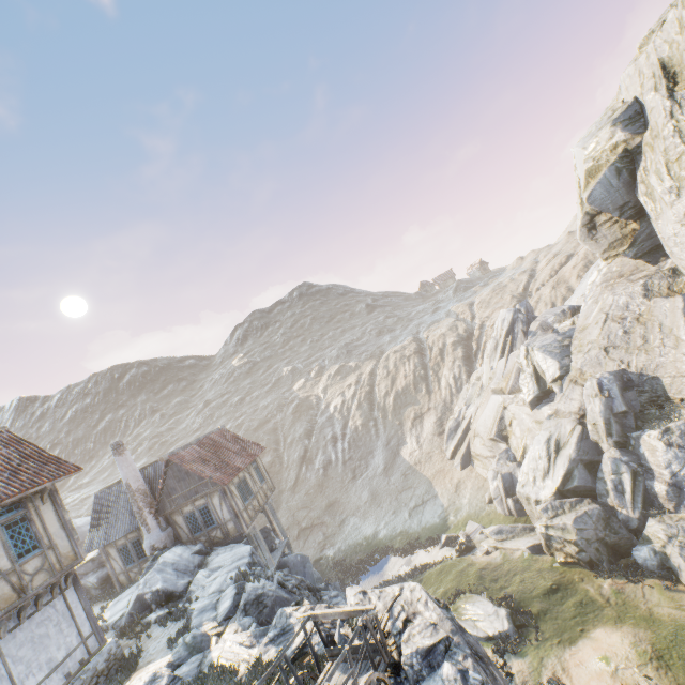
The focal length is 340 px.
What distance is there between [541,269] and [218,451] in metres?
53.1

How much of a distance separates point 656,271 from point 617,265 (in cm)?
386

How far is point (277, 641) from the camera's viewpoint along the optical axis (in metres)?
9.03

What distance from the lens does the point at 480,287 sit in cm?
7200

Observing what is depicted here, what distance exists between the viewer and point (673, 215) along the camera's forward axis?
634 inches

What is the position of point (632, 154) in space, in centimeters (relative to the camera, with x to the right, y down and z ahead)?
(1586, -1029, 1877)

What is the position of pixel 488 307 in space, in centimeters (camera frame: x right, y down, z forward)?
(2318, -552, 5434)

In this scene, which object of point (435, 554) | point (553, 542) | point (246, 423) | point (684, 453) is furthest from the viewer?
point (246, 423)

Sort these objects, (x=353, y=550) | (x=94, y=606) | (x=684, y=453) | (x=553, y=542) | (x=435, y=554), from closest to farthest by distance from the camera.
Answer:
(x=684, y=453), (x=553, y=542), (x=94, y=606), (x=435, y=554), (x=353, y=550)

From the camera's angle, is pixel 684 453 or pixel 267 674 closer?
pixel 267 674

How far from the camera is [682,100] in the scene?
14438 millimetres

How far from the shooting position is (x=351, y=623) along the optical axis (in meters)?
7.57

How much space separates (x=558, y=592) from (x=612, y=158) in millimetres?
23093

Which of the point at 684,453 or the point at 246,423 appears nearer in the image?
the point at 684,453

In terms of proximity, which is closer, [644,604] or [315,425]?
[644,604]

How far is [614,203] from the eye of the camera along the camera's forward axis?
65.8 ft

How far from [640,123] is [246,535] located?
3185 centimetres

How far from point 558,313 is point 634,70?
16112mm

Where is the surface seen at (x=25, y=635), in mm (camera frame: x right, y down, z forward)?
(-9693, 8941, 10461)

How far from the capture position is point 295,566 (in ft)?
73.7

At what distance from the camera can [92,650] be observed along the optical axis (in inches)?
464

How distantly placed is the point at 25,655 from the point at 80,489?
8126cm

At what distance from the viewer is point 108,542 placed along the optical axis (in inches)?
805
